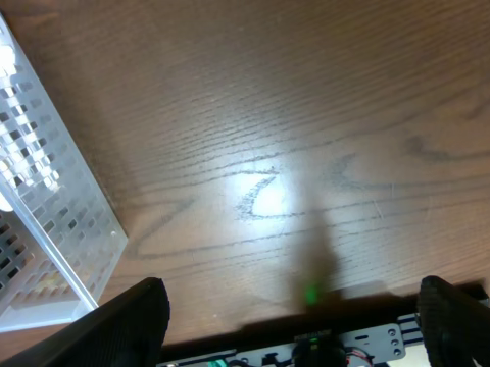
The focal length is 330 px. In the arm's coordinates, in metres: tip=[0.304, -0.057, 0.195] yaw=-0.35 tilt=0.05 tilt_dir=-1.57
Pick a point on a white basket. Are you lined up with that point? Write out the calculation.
White basket: pixel (32, 251)
Where the gripper would land: (284, 111)
Error right in the image ≈ -0.269 m
Error up in the image ≈ -0.152 m
Image right, in the arm's axes = (cos(yaw), sin(yaw)) = (cos(-0.35), sin(-0.35)) = (0.939, -0.343)
Image up, in the arm's axes = (-sin(yaw), cos(yaw)) = (0.343, 0.939)
Move = error right · image right + error up · image up = -0.269 · (0.939, -0.343) + (-0.152) · (0.343, 0.939) = (-0.305, -0.050) m
Goal = tip + move = (0.304, -0.057) + (-0.305, -0.050) = (-0.001, -0.107) m
Distance to move = √((-0.305)² + (-0.050)²) = 0.309 m
Lined up (within 0.02 m)? 0.309 ≥ 0.02, so no
